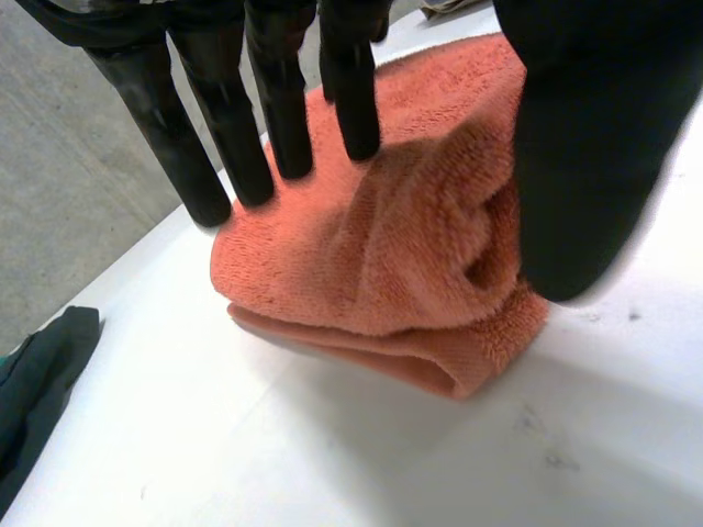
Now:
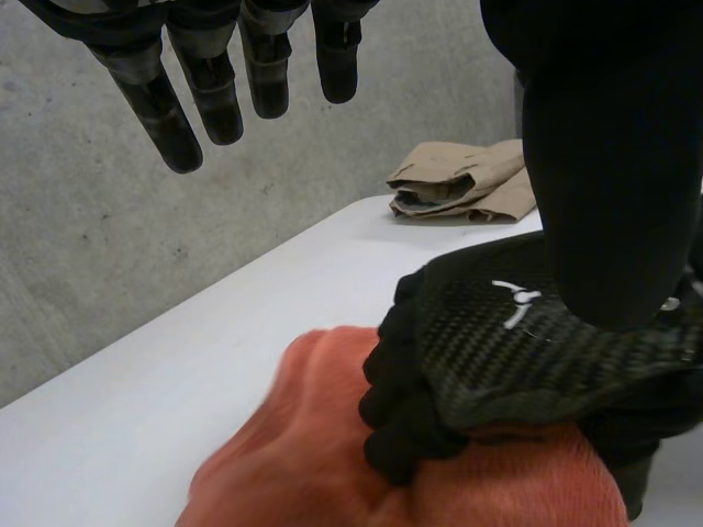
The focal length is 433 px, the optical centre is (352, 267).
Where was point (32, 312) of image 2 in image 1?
[111, 181]
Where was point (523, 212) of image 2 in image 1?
out of view
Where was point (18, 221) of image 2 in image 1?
[71, 99]
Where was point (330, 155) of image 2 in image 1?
out of view
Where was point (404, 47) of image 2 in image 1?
out of view
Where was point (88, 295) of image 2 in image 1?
[152, 161]
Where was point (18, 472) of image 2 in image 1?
[128, 291]
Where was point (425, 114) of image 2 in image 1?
out of view
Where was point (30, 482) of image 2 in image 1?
[135, 293]
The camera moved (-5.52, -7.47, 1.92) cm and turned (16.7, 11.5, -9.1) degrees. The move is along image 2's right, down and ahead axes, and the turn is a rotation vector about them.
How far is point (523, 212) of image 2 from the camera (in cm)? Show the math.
Match in image 1: out of view, so can't triangulate
Estimated depth: about 54.4 cm
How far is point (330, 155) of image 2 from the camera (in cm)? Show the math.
Match in image 1: out of view, so can't triangulate
Estimated depth: about 92.5 cm
